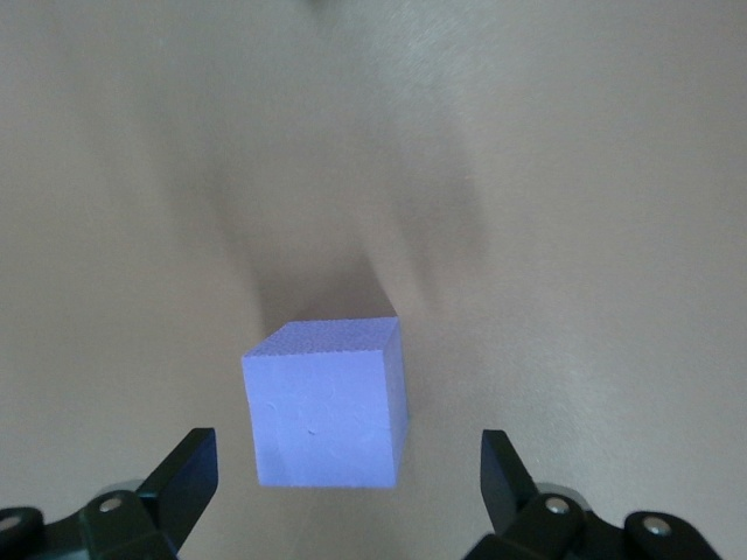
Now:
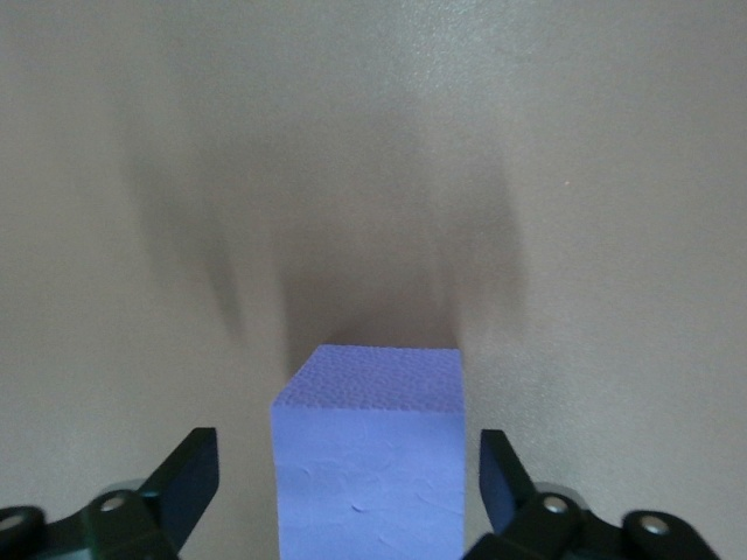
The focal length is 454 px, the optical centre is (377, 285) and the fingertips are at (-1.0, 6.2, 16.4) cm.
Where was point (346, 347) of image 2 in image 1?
[308, 321]
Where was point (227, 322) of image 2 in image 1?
[213, 312]
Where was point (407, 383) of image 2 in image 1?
[348, 337]
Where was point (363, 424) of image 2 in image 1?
[311, 365]
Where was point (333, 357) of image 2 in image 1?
[296, 328]
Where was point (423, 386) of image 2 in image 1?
[358, 338]
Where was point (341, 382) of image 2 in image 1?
[298, 341]
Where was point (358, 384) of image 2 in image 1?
[310, 341]
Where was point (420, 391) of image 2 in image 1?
[355, 341]
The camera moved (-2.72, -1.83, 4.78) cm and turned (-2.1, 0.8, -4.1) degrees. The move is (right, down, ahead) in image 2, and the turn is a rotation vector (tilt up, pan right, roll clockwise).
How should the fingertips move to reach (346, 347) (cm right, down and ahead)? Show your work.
Same point in image 1: (308, 321)
Lens distortion: small
With the camera's turn undone = (308, 321) rotated by (2.1, -0.8, 4.1) degrees = (300, 299)
Disparity in y = 299 - 347 = -48 px
Pixels from centre = 299 - 285 = 14 px
Depth = (focal length · move down - pixels from centre · move ahead) / disparity = (454 · (-1.83) - 14 · 4.78) / (-48) = (-830.82 - 66.92) / (-48) = -897.74 / (-48) = 18.7 cm
Right of the camera = (x - centre x) · depth / focal length = (346 - 377) · 18.7 / 454 = -1.3 cm
Down from the camera = (y - centre y) · depth / focal length = (347 - 285) · 18.7 / 454 = 2.6 cm
From the fingertips = (right, down, depth) - fingertips = (-1.3, 2.6, 18.7) - (-1.0, 6.2, 16.4) = (-0.3, -3.6, 2.3) cm
Between the fingers? no
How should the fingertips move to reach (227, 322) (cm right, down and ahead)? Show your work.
Same point in image 1: (213, 312)
Lens distortion: small
With the camera's turn undone = (213, 312) rotated by (2.1, -0.8, 4.1) degrees = (205, 283)
Disparity in y = 283 - 322 = -39 px
Pixels from centre = 283 - 285 = -2 px
Depth = (focal length · move down - pixels from centre · move ahead) / disparity = (454 · (-1.83) - (-2) · 4.78) / (-39) = (-830.82 - (-9.56)) / (-39) = -821.26 / (-39) = 21.1 cm
Right of the camera = (x - centre x) · depth / focal length = (227 - 377) · 21.1 / 454 = -7.0 cm
Down from the camera = (y - centre y) · depth / focal length = (322 - 285) · 21.1 / 454 = 1.7 cm
From the fingertips = (right, down, depth) - fingertips = (-7.0, 1.7, 21.1) - (-1.0, 6.2, 16.4) = (-6.0, -4.5, 4.7) cm
Between the fingers? no
